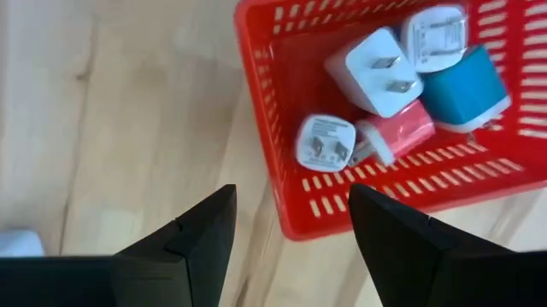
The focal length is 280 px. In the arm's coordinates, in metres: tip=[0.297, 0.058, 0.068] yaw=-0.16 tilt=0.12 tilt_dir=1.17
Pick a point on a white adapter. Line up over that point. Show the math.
White adapter: at (371, 69)
Where the gripper would land: (287, 160)
Gap right in the image ≈ 0.038 m
Gap up in the image ≈ 0.051 m
Image right, in the arm's axes = (cos(yaw), sin(yaw)) = (cos(-0.16), sin(-0.16)) = (0.987, -0.159)
Image up, in the arm's axes = (-sin(yaw), cos(yaw)) = (0.159, 0.987)
Move = gap right * image right + gap up * image up = 0.038 * (0.987, -0.159) + 0.051 * (0.159, 0.987) = (0.046, 0.044) m
Goal = tip + move = (0.297, 0.058) + (0.046, 0.044) = (0.343, 0.102) m
Length of the move = sqrt(0.046^2 + 0.044^2) = 0.064 m
Lined up before moving (within 0.02 m)? 0.064 >= 0.02, so no
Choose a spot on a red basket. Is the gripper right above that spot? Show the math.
Red basket: at (456, 171)
Where the gripper would land: (287, 160)
Gap right in the image ≈ 0.098 m
Gap up in the image ≈ -0.005 m
Image right, in the arm's axes = (cos(yaw), sin(yaw)) = (cos(-0.16), sin(-0.16)) = (0.987, -0.159)
Image up, in the arm's axes = (-sin(yaw), cos(yaw)) = (0.159, 0.987)
Move = gap right * image right + gap up * image up = 0.098 * (0.987, -0.159) + (-0.005) * (0.159, 0.987) = (0.096, -0.021) m
Goal = tip + move = (0.297, 0.058) + (0.096, -0.021) = (0.393, 0.037) m
Length of the move = sqrt(0.096^2 + (-0.021)^2) = 0.098 m
Lined up (within 0.02 m)? 0.098 >= 0.02, so no
